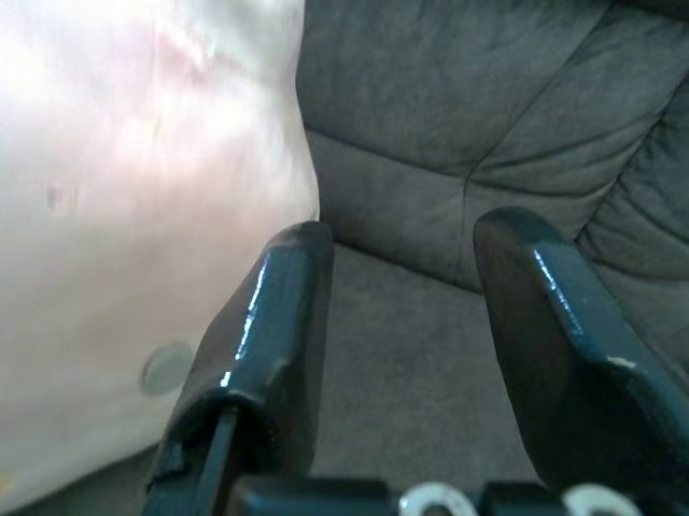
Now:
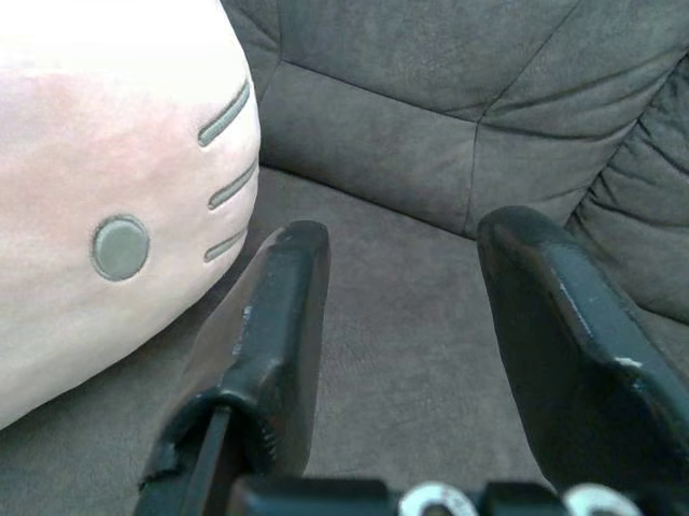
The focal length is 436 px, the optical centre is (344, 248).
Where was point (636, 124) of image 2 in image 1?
[616, 182]
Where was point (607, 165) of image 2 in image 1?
[591, 219]
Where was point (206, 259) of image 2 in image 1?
moved
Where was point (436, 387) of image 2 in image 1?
[428, 442]
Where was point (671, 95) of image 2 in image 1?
[647, 157]
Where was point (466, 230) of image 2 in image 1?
[458, 280]
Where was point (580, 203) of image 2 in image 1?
hidden
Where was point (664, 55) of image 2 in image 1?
[638, 121]
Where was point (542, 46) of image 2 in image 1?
[524, 112]
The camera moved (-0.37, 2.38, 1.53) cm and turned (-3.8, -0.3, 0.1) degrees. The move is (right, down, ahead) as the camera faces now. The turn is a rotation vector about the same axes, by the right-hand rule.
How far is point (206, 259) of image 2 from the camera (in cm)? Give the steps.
Match in image 1: it moved, so can't triangulate
Depth ~ 31.0 cm
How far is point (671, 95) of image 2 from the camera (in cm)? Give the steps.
Match in image 1: (647, 157)
Lens distortion: small
Without the rotation = (647, 157) rotated by (3.8, 0.3, -0.1) degrees = (655, 125)
Shift in y = 125 - 95 = 30 px
Pixels from centre = 125 - 248 = -123 px
Depth = (focal length * move down - pixels from centre * move ahead) / shift = (436 * 2.38 - (-123) * 1.53) / 30 = (1037.68 - (-188.19)) / 30 = 1225.87 / 30 = 40.9 cm
